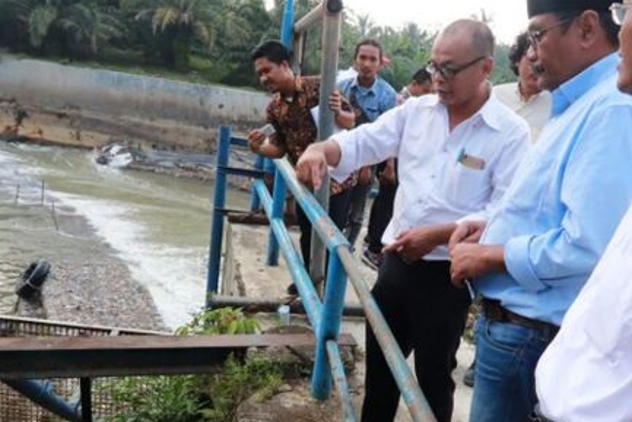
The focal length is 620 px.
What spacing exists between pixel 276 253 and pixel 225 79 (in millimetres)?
25590

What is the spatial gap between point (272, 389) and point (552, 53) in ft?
6.21

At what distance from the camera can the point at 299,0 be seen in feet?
84.9

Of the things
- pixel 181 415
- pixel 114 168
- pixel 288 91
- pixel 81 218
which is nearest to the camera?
pixel 181 415

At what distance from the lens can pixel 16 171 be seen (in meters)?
21.6

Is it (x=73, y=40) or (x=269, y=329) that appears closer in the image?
(x=269, y=329)

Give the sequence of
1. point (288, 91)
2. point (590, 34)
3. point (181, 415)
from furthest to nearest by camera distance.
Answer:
point (288, 91)
point (181, 415)
point (590, 34)

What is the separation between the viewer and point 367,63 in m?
4.89

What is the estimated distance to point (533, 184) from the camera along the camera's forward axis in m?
1.56

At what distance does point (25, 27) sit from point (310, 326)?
96.3 feet

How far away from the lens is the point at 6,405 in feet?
13.1

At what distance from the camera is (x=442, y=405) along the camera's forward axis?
2.25 metres

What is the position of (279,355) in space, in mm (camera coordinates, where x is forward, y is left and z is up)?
(3026, 172, -704)

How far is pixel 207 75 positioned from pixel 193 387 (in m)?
27.6

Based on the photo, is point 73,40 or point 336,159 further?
point 73,40

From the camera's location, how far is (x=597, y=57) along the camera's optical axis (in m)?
1.59

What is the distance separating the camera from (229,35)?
28.7 meters

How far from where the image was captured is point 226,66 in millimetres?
29756

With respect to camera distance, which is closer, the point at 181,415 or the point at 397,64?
the point at 181,415

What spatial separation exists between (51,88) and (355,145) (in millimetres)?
27293

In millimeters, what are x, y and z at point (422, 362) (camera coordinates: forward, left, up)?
(2225, -391, -553)

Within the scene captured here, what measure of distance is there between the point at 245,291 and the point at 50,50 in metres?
27.8

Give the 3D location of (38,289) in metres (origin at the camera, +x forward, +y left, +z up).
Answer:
(10.05, 4.33, -1.24)
